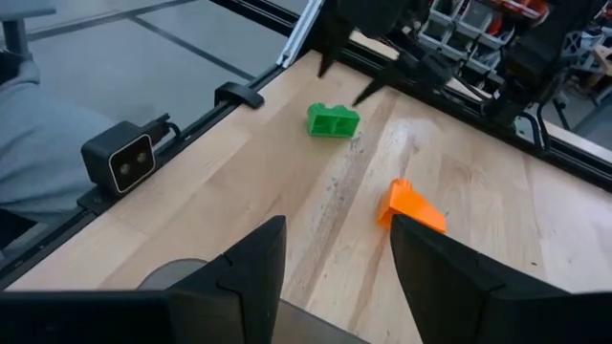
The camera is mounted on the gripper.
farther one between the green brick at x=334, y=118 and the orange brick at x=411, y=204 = green brick
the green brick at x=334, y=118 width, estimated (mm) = 43
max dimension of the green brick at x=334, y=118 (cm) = 6.9
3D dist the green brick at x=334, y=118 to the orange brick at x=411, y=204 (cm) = 14.8
